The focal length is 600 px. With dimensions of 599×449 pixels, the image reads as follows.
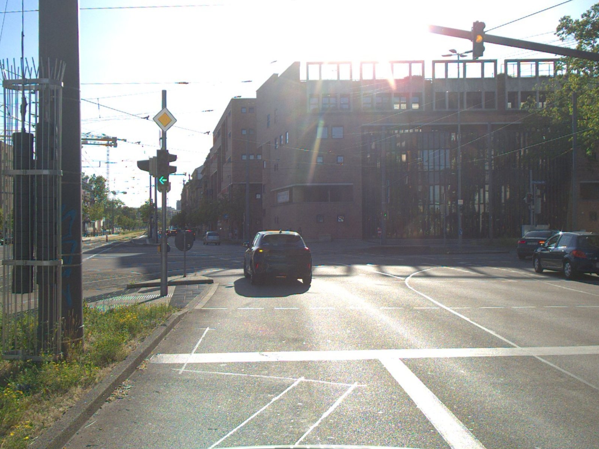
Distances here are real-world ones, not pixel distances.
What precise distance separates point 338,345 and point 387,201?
55.7m

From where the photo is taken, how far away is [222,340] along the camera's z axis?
8.17m

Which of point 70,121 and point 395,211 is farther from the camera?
point 395,211

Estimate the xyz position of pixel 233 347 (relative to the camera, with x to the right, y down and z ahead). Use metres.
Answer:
(-0.84, 1.49, 7.71)

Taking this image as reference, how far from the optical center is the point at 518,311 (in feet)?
37.2

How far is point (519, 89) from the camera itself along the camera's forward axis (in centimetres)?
7075

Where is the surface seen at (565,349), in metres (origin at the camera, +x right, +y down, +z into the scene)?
(3.44, 1.54, 7.88)

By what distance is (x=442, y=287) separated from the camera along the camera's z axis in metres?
16.0

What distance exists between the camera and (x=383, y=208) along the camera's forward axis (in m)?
62.8

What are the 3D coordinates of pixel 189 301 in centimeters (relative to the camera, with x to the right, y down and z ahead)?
(-223, 149, 1218)

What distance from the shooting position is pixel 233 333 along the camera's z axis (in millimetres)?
8605

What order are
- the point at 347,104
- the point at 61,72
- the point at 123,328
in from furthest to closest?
the point at 347,104 → the point at 123,328 → the point at 61,72

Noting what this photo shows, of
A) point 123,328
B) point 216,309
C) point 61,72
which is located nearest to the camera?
point 61,72

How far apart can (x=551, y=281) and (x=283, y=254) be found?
8119mm

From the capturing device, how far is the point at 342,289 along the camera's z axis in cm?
1525

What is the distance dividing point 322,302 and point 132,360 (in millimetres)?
6361

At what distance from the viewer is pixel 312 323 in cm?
964

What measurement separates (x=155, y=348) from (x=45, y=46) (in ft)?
11.9

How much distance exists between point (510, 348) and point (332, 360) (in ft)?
8.08

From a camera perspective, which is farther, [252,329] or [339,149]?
[339,149]

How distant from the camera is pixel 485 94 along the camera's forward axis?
7519cm

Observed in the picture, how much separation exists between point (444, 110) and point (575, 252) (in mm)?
53509
